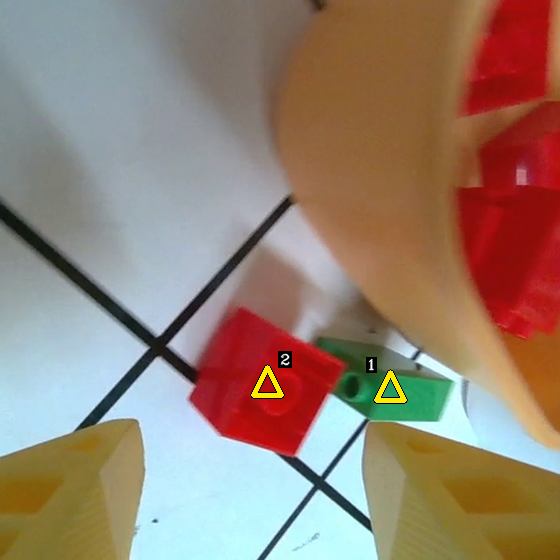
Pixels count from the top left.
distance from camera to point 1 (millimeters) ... 152
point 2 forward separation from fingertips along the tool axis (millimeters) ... 36
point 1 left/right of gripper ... right
